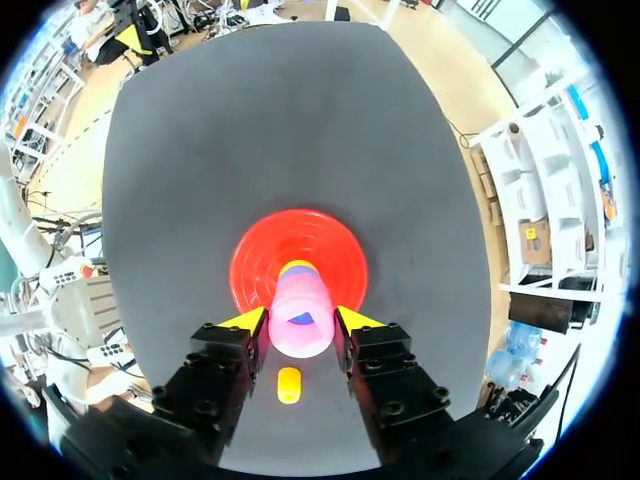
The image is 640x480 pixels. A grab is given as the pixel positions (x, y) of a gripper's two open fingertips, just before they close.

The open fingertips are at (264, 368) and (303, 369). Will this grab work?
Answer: No

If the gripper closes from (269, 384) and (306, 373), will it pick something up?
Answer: Yes

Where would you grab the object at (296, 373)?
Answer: [[270, 381], [307, 383]]

